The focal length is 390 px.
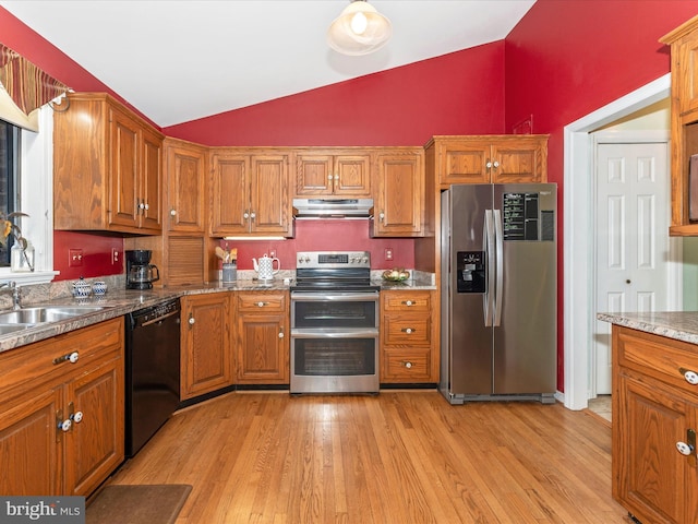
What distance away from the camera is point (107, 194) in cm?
250

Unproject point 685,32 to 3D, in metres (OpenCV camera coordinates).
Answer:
(1.39, -0.95, 1.61)

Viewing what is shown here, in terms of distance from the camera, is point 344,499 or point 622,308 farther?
point 622,308

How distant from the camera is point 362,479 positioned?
2066 millimetres

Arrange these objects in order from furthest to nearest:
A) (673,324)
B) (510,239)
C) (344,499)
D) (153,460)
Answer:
(510,239)
(153,460)
(344,499)
(673,324)

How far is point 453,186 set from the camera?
3.06 m

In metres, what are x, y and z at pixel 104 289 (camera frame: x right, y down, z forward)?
(-1.71, 0.19, 2.71)

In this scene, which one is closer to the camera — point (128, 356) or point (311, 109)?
point (128, 356)

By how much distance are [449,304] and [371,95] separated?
7.47 ft

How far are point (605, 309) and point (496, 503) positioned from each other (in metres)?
2.12

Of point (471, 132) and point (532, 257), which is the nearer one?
point (532, 257)

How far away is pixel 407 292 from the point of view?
3.36 metres

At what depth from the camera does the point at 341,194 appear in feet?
11.9

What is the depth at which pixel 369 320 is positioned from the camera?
10.9 feet

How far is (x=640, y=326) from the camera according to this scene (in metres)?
1.57

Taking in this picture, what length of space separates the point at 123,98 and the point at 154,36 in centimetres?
88

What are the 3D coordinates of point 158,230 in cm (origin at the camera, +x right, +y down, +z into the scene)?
(-158, -26, 323)

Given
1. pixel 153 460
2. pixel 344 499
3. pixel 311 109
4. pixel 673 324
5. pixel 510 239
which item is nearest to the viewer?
pixel 673 324

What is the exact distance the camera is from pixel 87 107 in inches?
96.5

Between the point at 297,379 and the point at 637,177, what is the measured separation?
3.30m

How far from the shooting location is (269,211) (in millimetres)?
3623

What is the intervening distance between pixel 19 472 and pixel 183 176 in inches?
101

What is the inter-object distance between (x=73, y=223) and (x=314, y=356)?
1.98 metres
